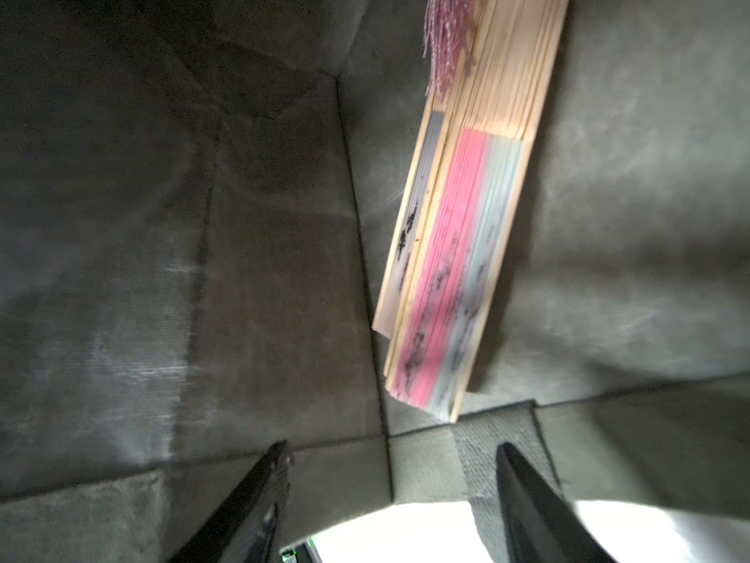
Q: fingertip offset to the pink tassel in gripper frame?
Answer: Right: 0.024 m / up: 0.112 m / forward: 0.105 m.
